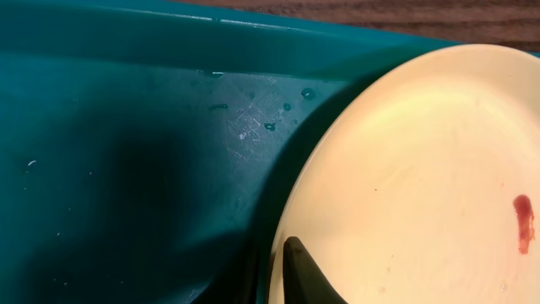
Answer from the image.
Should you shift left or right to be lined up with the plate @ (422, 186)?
Right
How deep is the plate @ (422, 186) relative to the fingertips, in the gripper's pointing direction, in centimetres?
3.2cm
